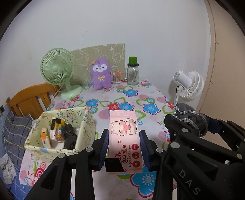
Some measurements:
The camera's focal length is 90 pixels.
- For this image, determine the depth of the jar at (133,74). Reply in plain English.
- Along the camera's viewing axis, the jar at (133,74) is 0.570 m out.
- How wide is the jar at (133,74), so I know how far to open the claw? Reply in plain English.
- A grasp on the jar at (133,74) requires a jaw opening of about 0.075 m.
- Which of the table at (122,98) and the pink wipes pack at (124,135) is at the front, depth-wise? Reply in plain English.
- Depth-wise, of the table at (122,98) and the pink wipes pack at (124,135), the nearer is the pink wipes pack.
- Depth reading at the green fan at (58,69)? Reply in plain English.
- The distance from the camera to the green fan at (58,69) is 0.376 m.
